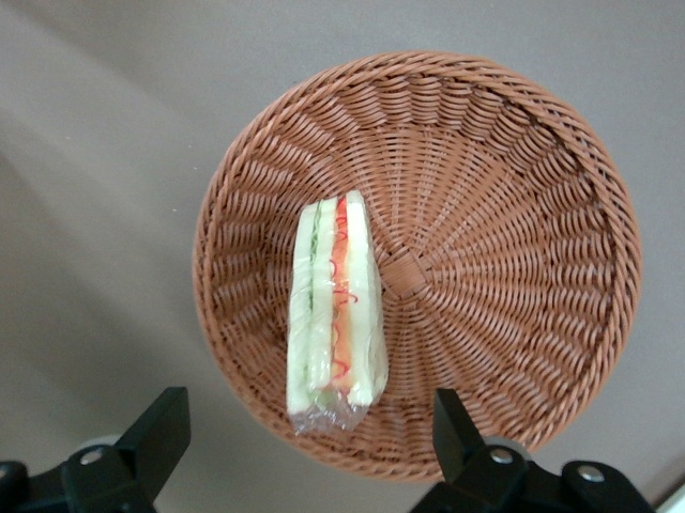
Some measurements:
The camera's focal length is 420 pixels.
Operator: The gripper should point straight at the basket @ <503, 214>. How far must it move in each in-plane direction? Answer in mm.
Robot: right by 127 mm and up by 63 mm
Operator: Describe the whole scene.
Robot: A round, reddish-brown woven basket sits on a plain grey surface, seen from above. Inside it, towards the left, is a sandwich in clear plastic wrap with white bread and red and green filling showing. Two black gripper fingers reach in from the bottom of the view.
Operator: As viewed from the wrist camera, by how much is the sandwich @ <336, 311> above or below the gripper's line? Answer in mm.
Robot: up by 10 mm
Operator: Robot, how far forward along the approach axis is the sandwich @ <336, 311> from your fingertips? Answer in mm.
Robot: about 81 mm
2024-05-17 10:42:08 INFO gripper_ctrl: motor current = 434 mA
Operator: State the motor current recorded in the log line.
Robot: The motor current recorded was 434 mA.
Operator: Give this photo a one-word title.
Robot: Lunch
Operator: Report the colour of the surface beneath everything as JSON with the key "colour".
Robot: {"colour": "grey"}
